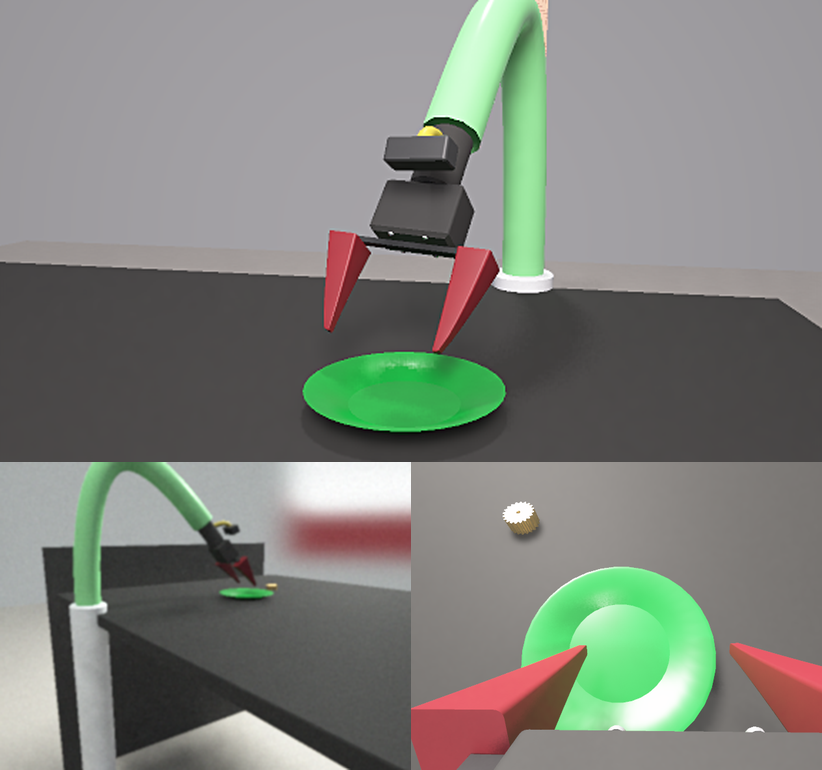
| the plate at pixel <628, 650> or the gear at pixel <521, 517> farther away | the gear |
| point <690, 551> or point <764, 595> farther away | point <690, 551> |
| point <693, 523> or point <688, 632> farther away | point <693, 523> |
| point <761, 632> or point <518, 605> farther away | point <518, 605> |
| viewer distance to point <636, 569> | 21.4 centimetres |
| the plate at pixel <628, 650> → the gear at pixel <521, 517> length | 20.6 centimetres |
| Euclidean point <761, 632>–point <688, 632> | 7.5 centimetres |
